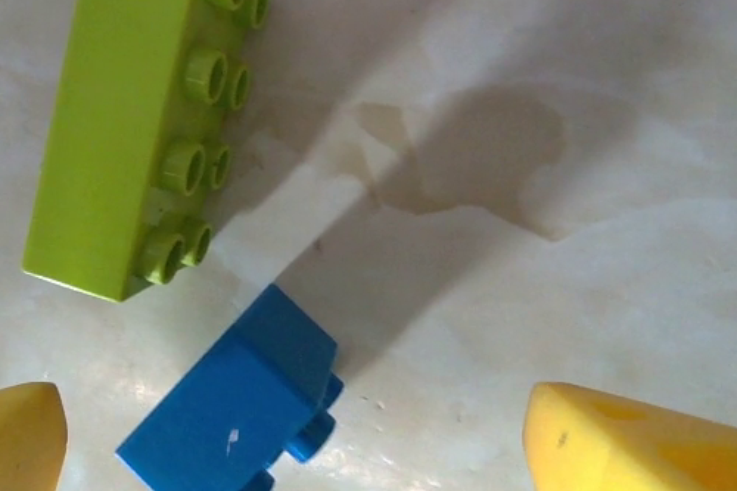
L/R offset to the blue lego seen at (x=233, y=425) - Left 0.010 meters.
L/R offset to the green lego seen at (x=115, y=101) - Left 0.028 meters.
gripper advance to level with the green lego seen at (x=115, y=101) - 0.021 meters.
